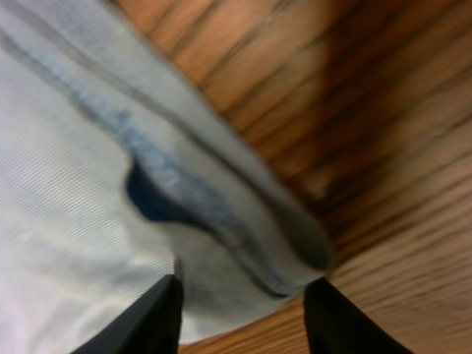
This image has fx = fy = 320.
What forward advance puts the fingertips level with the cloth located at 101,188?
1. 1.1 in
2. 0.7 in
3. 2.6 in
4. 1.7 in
2
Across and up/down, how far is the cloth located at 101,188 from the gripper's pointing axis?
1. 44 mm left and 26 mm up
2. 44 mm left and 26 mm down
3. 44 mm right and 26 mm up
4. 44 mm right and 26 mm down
1
